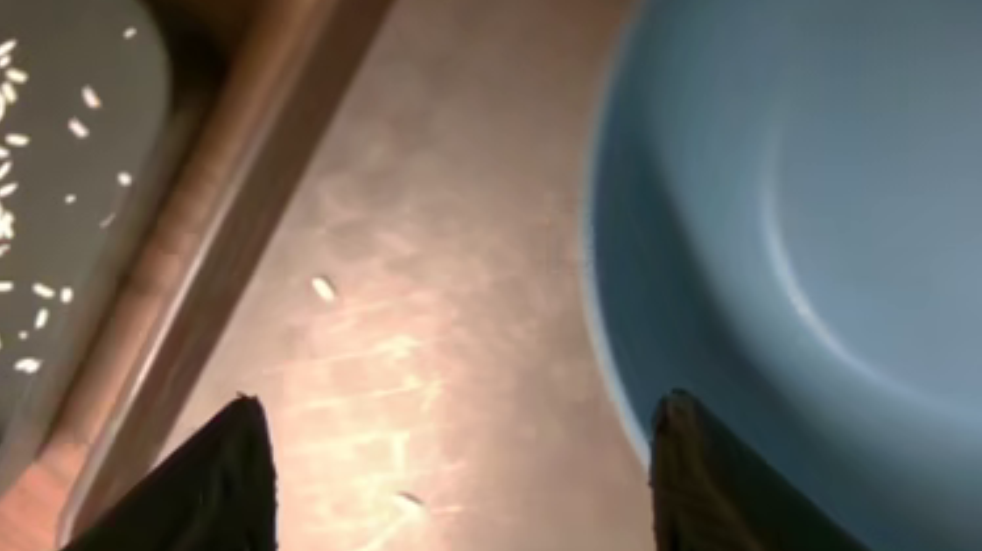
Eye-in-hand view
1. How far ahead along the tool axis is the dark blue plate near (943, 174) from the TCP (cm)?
Approx. 10.8 centimeters.
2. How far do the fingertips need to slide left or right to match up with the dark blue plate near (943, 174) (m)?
Close to 0.117 meters right.
